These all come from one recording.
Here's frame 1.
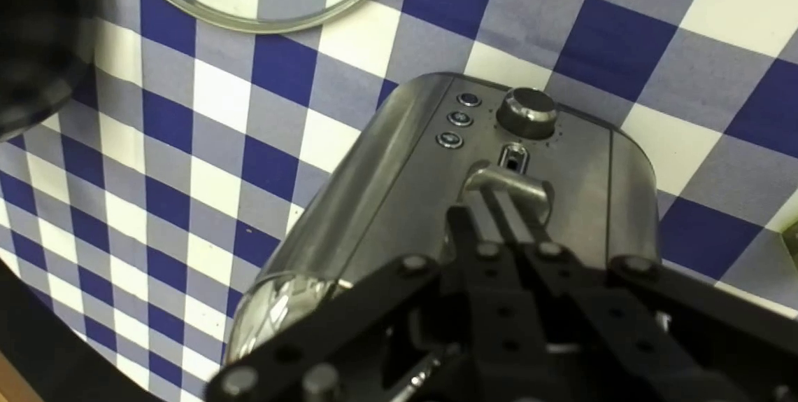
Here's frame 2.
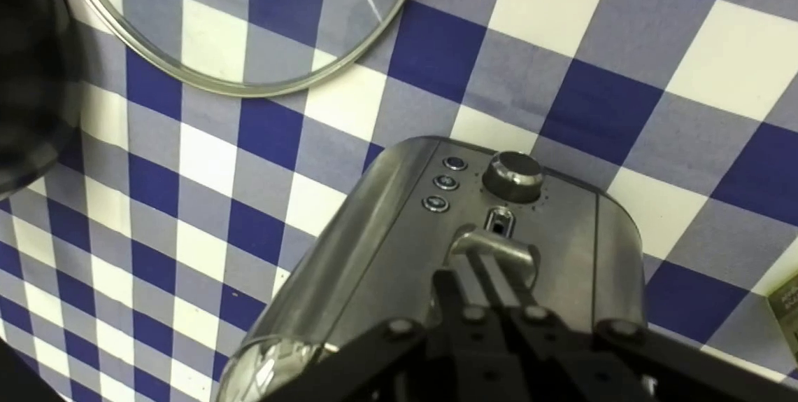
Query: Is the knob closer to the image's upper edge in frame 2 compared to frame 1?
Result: No
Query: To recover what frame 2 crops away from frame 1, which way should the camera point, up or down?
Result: Down
